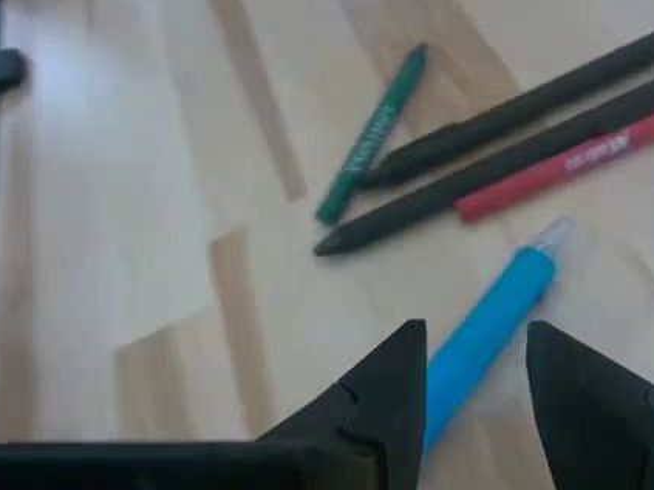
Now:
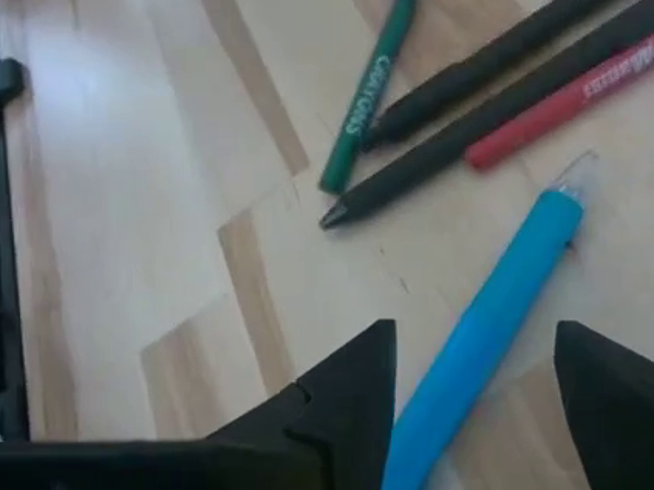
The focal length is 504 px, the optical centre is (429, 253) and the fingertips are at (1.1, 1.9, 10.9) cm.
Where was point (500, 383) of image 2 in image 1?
[466, 414]
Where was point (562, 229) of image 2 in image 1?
[536, 283]
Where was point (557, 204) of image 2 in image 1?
[534, 260]
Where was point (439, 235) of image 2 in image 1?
[424, 275]
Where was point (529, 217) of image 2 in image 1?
[508, 268]
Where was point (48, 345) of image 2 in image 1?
[12, 338]
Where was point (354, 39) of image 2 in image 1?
[364, 86]
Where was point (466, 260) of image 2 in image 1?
[446, 300]
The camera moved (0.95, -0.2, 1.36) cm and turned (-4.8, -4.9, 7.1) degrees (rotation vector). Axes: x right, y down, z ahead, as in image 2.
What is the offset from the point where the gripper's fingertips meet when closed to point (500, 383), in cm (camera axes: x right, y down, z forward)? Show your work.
Same point in image 1: (466, 414)
Lens distortion: small
Corrected for the turn = (466, 414) rotated by (4.8, 4.9, -7.1) degrees = (525, 362)
Shift in x = 525 - 500 = 25 px
Pixels from centre = 525 - 429 = 96 px
Depth = (focal length * move right - pixels from centre * move ahead) / shift = (504 * 0.95 - 96 * 1.36) / 25 = (478.8 - 130.56) / 25 = 348.24 / 25 = 13.9 cm
Right of the camera = (x - centre x) * depth / focal length = (500 - 429) * 13.9 / 504 = 2.0 cm
Down from the camera = (y - centre y) * depth / focal length = (383 - 253) * 13.9 / 504 = 3.6 cm
Offset = (right, down, depth) - fingertips = (2.0, 3.6, 13.9) - (1.1, 1.9, 10.9) = (0.9, 1.7, 3.0) cm
Would closing now pinch that exact spot? no
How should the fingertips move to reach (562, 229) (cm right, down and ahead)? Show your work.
Same point in image 1: (536, 283)
Lens distortion: small
Corrected for the turn = (536, 283) rotated by (4.8, 4.9, -7.1) degrees = (582, 225)
Shift in x = 582 - 562 = 20 px
Pixels from centre = 582 - 429 = 153 px
Depth = (focal length * move right - pixels from centre * move ahead) / shift = (504 * 0.95 - 153 * 1.36) / 20 = (478.8 - 208.08) / 20 = 270.72 / 20 = 13.5 cm
Right of the camera = (x - centre x) * depth / focal length = (562 - 429) * 13.5 / 504 = 3.6 cm
Down from the camera = (y - centre y) * depth / focal length = (229 - 253) * 13.5 / 504 = -0.6 cm
Offset = (right, down, depth) - fingertips = (3.6, -0.6, 13.5) - (1.1, 1.9, 10.9) = (2.5, -2.5, 2.6) cm
Would closing now pinch that exact spot? no
